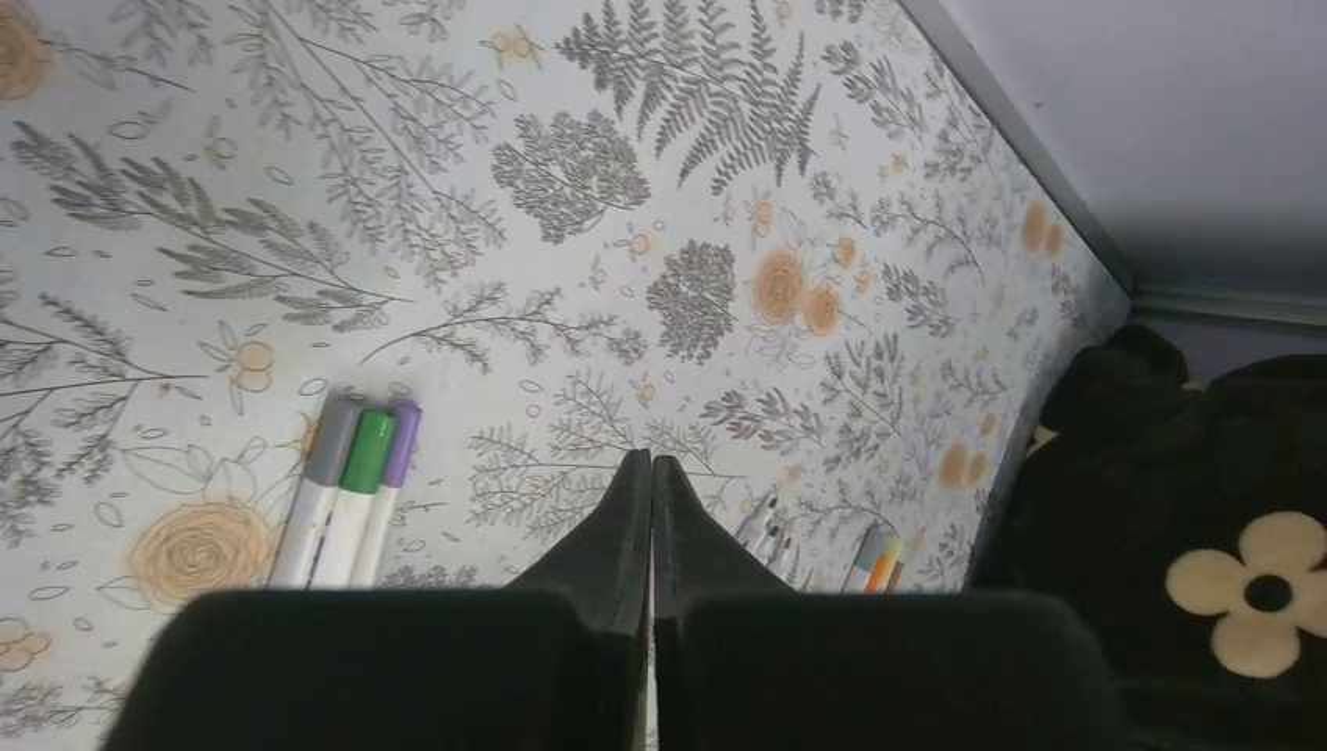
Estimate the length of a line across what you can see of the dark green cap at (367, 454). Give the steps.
Real span ≈ 3.1 cm
Endpoints: (357, 491), (381, 410)
Span in the image = √((381 - 357)² + (491 - 410)²) = 84 px
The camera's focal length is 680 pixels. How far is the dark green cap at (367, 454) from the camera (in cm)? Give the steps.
Distance from the camera = focal length · real span / span in the image = 680 · 3.1 / 84 = 25.1 cm
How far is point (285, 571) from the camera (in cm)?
24.2
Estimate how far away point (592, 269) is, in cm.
30.1
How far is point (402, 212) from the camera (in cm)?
24.7
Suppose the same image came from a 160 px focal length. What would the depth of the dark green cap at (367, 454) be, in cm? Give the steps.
Distance from the camera = focal length · real span / span in the image = 160 · 3.1 / 84 = 5.9 cm
